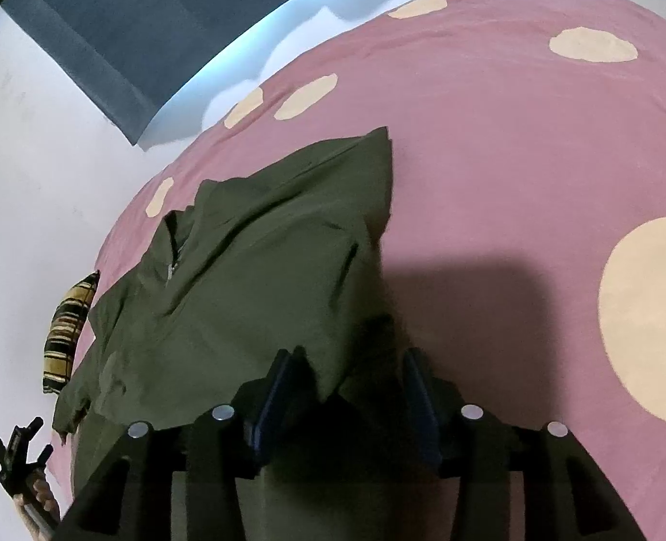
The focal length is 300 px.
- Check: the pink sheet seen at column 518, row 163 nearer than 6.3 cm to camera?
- no
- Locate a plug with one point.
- There isn't a plug in this view.
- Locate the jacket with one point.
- column 233, row 298
